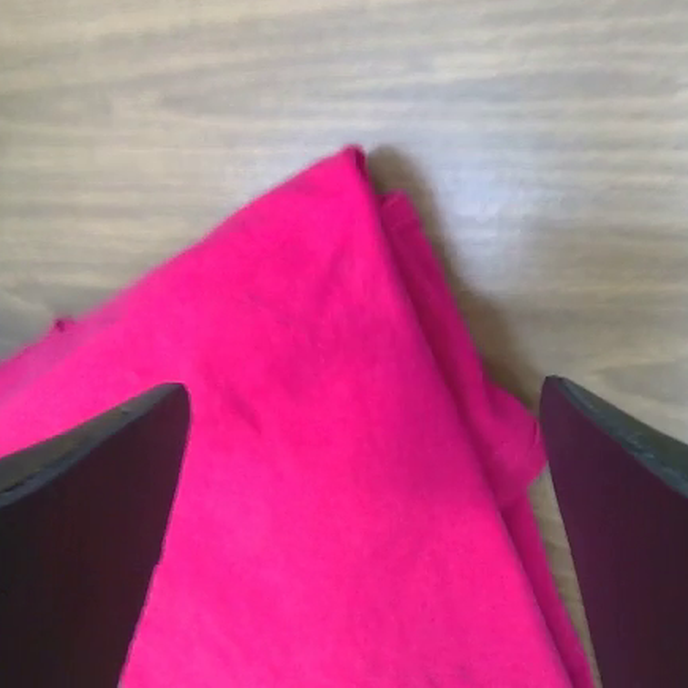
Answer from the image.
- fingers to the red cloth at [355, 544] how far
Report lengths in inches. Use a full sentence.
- Right now, the red cloth at [355, 544] is 4.7 inches from the gripper tips.
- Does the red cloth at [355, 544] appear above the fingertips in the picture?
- No.
